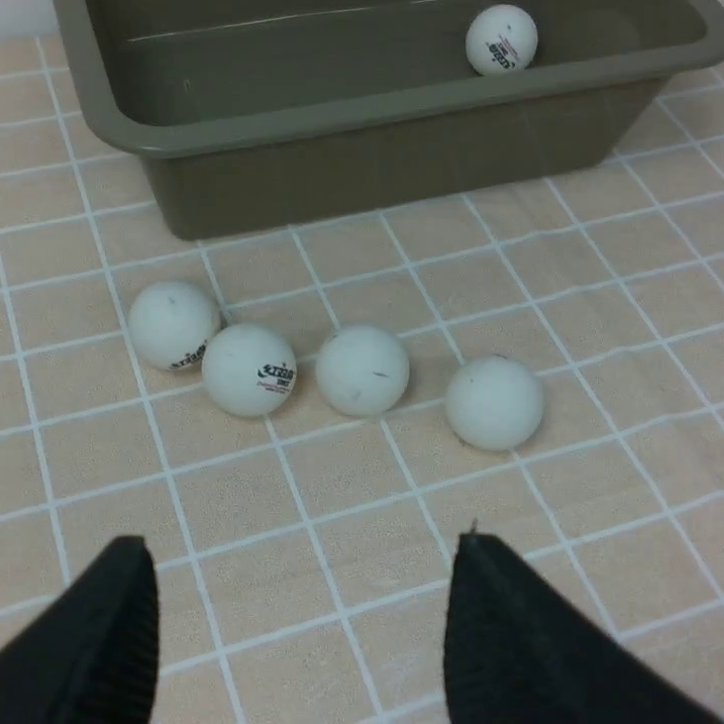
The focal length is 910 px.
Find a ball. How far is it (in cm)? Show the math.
Pixel: (494, 404)
Edges: (444, 403), (543, 403)
Apparent span = 543 - 444 = 99 px
True span ≈ 3.9 cm
Distance = focal length * true span / apparent span = 910 * 3.9 / 99 = 35.8 cm
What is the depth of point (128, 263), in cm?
44.4
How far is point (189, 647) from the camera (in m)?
0.335
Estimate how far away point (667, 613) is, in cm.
35.2
